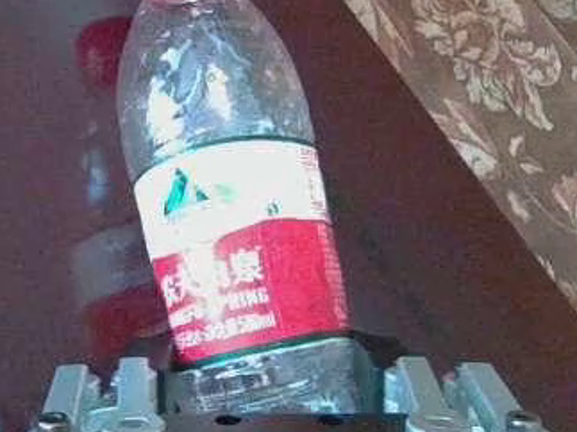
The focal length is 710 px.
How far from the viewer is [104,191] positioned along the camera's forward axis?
234 millimetres

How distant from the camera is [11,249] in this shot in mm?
212

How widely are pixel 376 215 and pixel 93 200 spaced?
116 millimetres

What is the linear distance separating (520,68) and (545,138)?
112mm

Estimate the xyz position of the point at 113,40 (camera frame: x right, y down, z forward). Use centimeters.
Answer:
(-6.4, -6.5, 25.3)

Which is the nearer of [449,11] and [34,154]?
[34,154]

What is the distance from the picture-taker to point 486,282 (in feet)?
1.018

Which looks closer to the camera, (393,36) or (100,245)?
(100,245)

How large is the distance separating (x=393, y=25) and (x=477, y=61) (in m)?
0.147

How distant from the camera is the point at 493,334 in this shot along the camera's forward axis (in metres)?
0.303

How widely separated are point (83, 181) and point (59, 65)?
0.043 metres

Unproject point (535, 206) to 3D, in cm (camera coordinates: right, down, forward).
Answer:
(31.6, -1.3, 93.6)

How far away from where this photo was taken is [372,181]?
0.295 metres

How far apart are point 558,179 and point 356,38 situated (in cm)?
74.5

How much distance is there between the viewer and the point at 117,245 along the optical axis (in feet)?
0.757

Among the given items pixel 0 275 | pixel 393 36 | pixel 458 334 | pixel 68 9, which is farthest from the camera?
pixel 393 36

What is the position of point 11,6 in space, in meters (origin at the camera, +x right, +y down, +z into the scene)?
(-0.097, -0.073, 0.236)

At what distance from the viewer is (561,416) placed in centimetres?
30.8

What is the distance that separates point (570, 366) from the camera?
1.057 ft

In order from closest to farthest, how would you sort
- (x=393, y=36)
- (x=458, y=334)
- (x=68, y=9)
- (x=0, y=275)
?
(x=0, y=275) < (x=68, y=9) < (x=458, y=334) < (x=393, y=36)

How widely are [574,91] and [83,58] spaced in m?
0.990

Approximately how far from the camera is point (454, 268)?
0.304 m

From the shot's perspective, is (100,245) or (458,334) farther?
(458,334)
